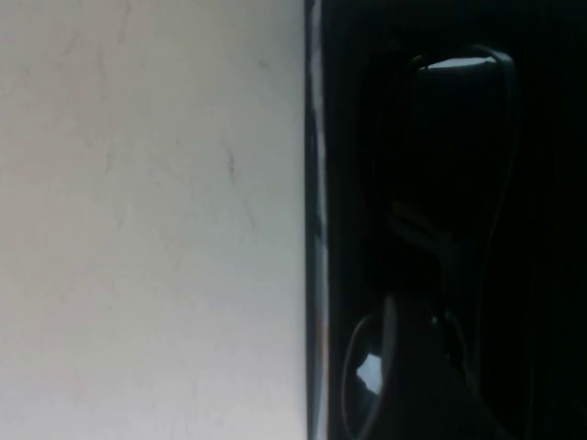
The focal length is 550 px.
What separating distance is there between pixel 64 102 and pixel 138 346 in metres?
0.085

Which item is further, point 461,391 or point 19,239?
point 19,239

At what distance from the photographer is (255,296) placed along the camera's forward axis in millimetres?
193

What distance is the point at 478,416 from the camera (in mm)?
70

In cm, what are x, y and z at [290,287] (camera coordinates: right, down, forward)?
(-0.1, 1.9, 19.3)

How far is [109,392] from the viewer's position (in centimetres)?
19.4

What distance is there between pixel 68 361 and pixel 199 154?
84mm

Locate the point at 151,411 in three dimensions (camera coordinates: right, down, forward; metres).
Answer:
(-0.049, 0.063, 0.195)

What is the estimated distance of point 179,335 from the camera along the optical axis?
19.3 centimetres

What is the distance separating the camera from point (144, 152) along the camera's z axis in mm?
186

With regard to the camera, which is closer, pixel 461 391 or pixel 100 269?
pixel 461 391

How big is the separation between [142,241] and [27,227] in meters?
0.038

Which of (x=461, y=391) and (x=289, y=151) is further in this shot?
(x=289, y=151)

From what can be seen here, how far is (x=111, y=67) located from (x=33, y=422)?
0.124 m

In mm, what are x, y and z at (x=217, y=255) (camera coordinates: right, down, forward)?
(-25, 8, 191)

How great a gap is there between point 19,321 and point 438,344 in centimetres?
15.2

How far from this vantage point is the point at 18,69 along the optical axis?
18.1cm

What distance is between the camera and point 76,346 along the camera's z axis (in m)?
0.191

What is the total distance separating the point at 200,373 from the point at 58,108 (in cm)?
10.1

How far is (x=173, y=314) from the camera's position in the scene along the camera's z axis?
0.192 metres

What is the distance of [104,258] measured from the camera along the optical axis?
18.9 centimetres
